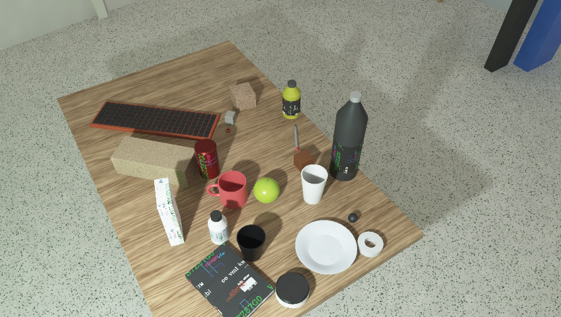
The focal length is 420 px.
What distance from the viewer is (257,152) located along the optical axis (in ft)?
4.600

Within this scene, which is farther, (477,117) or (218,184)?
(477,117)

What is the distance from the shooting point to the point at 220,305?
1.035 metres

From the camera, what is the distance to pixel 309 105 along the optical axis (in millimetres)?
2568

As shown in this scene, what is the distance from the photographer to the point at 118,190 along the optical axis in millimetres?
1297

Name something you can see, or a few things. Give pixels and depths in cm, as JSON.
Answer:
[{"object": "cup", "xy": [313, 177], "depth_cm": 125.5}, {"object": "book", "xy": [229, 283], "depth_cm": 107.3}, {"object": "bottle", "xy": [218, 228], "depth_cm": 111.3}]

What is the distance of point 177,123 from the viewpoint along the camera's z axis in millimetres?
1473

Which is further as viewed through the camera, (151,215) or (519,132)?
(519,132)

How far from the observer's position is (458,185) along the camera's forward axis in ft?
7.080

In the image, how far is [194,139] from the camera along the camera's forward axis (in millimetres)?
1434

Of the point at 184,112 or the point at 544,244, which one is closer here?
the point at 184,112

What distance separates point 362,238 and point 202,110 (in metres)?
0.748

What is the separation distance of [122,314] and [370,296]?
3.323ft

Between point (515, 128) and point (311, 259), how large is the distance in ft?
6.134

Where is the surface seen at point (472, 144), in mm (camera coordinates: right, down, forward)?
(1066, -79, 2352)

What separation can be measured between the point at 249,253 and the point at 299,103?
0.604 meters

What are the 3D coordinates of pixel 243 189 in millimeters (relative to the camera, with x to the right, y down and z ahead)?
(-105, 88, 1212)

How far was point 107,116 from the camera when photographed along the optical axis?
59.07 inches
